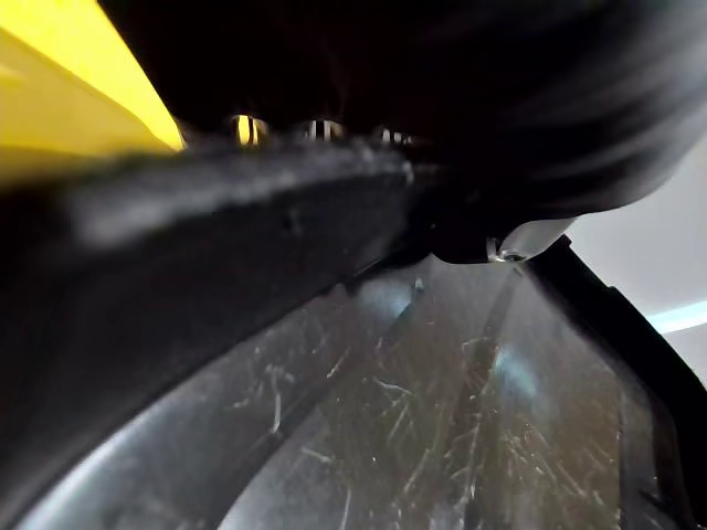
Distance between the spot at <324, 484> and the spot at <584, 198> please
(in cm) 8.3 centimetres.
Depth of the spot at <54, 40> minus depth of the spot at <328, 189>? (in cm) -4.1 centimetres.
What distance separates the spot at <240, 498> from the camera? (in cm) 6.2 centimetres.
